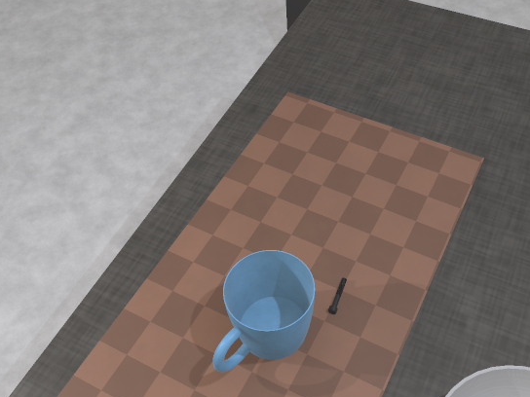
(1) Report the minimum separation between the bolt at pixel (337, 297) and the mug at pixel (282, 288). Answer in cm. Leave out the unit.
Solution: 2.3
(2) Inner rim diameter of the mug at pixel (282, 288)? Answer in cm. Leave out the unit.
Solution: 8.4
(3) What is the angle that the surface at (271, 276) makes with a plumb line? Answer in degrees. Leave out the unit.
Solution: 6
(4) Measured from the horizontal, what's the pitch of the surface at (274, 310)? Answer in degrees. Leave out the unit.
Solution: 0
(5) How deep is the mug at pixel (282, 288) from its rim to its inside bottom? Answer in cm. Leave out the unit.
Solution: 7.7
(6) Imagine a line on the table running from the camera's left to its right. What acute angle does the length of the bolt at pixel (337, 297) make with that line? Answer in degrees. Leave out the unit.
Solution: 68
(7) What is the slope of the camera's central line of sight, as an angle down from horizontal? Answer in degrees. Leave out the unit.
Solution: 52
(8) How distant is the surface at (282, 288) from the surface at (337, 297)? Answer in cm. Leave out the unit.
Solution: 5.9
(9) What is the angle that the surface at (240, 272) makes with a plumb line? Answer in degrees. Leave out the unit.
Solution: 3
